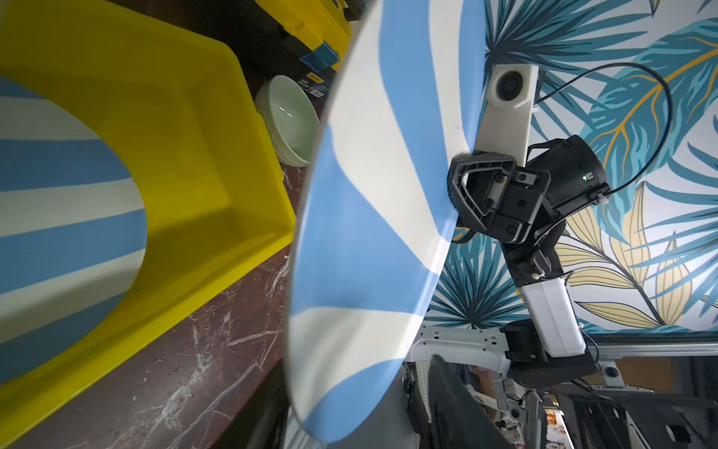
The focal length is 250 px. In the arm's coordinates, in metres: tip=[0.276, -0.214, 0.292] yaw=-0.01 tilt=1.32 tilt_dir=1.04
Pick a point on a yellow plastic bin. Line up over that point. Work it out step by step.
Yellow plastic bin: pixel (153, 85)
Where the gripper would land: (111, 377)
Gap right in the image: about -0.041 m, ignoring height (the point only appears right of the landing spot because of the viewpoint)
Gap up in the image: about 0.292 m
Image right, in the arm's axes = (cos(yaw), sin(yaw)) = (cos(-0.01), sin(-0.01)) = (1.000, -0.010)
Image up, in the arm's axes = (-sin(yaw), cos(yaw)) = (0.010, 1.000)
Move = gap right * image right + gap up * image up = -0.041 * (1.000, -0.010) + 0.292 * (0.010, 1.000) = (-0.038, 0.292) m
Target = tip + move = (0.276, -0.214) + (-0.038, 0.292) = (0.238, 0.078) m
Length of the move = sqrt((-0.038)^2 + 0.292^2) = 0.294 m
Already lined up (within 0.02 m)? 0.294 >= 0.02, so no
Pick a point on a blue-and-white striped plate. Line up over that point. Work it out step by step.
Blue-and-white striped plate: pixel (377, 217)
Where the gripper would land: (111, 377)
Gap right in the image: about -0.024 m, ignoring height (the point only appears right of the landing spot because of the viewpoint)
Gap up in the image: about 0.043 m
Image right, in the arm's axes = (cos(yaw), sin(yaw)) = (cos(-0.01), sin(-0.01)) = (1.000, -0.010)
Image up, in the arm's axes = (-sin(yaw), cos(yaw)) = (0.010, 1.000)
Move = gap right * image right + gap up * image up = -0.024 * (1.000, -0.010) + 0.043 * (0.010, 1.000) = (-0.024, 0.043) m
Target = tip + move = (0.276, -0.214) + (-0.024, 0.043) = (0.252, -0.171) m
Length of the move = sqrt((-0.024)^2 + 0.043^2) = 0.049 m
Already lined up (within 0.02 m)? 0.049 >= 0.02, so no
